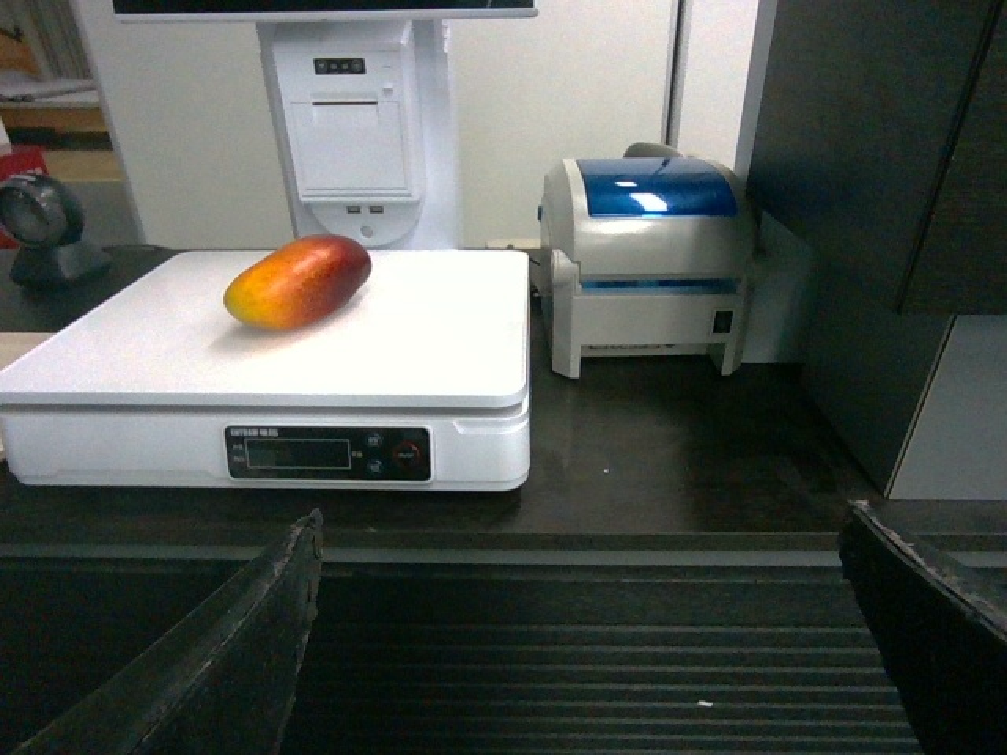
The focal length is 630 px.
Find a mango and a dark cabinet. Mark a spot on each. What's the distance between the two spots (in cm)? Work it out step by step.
Mango: at (298, 283), depth ≈ 44.6 cm
Dark cabinet: at (883, 219), depth ≈ 32.1 cm
Gap across the image ≈ 34.1 cm
Depth gap = 44.6 − 32.1 = 12.5 cm
Total distance = √(gap across the image² + depth gap²) = √(34.1² + 12.5²) = 36.3 cm
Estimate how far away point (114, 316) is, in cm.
49.7
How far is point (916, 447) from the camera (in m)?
0.413
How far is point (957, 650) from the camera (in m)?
0.075
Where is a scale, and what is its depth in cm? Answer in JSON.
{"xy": [315, 354], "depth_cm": 43.5}
